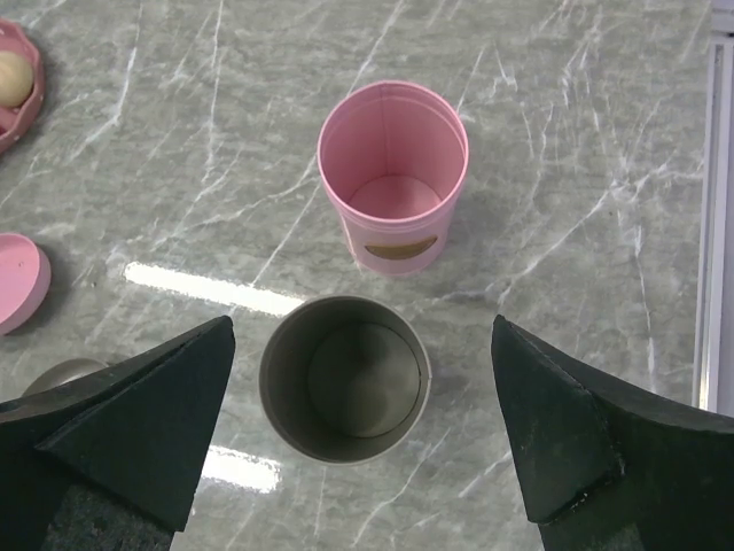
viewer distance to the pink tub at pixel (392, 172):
455 mm
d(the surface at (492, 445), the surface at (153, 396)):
365 mm
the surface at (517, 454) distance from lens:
121 mm
